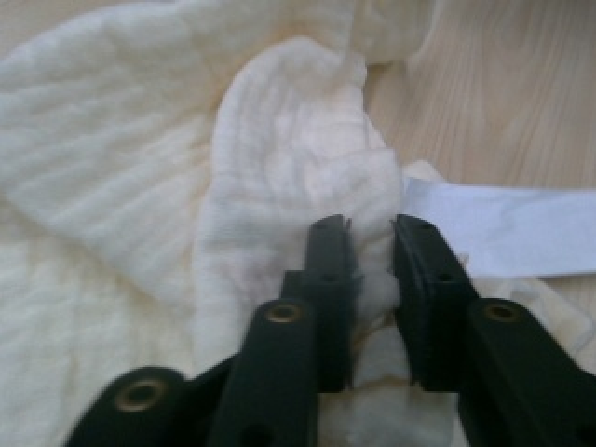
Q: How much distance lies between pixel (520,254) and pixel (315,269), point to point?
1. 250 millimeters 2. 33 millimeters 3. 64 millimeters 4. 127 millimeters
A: 3
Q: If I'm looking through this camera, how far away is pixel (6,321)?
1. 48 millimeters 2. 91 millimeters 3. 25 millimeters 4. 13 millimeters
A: 2
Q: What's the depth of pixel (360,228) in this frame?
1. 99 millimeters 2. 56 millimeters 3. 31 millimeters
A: 1
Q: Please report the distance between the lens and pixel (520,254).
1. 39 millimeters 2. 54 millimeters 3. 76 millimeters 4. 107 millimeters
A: 4
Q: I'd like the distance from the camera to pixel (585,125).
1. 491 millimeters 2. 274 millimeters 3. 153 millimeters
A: 3
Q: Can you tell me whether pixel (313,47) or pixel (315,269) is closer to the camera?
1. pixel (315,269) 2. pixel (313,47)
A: 1
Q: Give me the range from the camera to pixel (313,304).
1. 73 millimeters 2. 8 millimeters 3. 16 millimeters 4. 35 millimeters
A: 1
